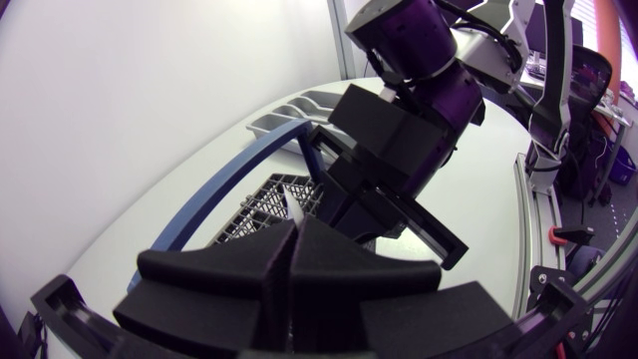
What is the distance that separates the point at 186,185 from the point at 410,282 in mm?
620

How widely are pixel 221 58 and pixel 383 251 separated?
77.9cm

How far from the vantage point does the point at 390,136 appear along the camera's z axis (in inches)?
3.82

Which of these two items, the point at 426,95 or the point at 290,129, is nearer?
the point at 426,95

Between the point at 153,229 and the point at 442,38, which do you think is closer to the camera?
the point at 442,38

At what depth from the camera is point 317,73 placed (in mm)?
1174

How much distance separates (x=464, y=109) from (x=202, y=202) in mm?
187

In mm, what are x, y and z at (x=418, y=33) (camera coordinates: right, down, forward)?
(67, -80, 111)

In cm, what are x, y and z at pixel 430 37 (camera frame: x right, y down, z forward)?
(7.6, -7.9, 11.2)

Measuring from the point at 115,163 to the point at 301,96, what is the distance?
64.5cm

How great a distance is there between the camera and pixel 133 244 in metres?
0.392

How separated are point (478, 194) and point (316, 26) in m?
1.138

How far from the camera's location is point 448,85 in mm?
132

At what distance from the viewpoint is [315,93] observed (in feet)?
2.459

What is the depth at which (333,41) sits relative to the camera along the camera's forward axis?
1.228 m

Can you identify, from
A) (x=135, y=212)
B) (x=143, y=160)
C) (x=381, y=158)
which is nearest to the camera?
(x=381, y=158)

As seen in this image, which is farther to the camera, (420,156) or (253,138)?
(253,138)

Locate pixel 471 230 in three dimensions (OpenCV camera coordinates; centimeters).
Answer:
(25.4, 10.7, 27.8)

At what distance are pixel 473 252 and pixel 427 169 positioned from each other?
0.234 m

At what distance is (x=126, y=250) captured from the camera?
37.7cm

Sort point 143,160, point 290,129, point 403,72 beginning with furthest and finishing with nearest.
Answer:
point 143,160 > point 290,129 > point 403,72

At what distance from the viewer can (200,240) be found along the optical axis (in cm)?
38.1

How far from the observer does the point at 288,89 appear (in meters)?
1.030
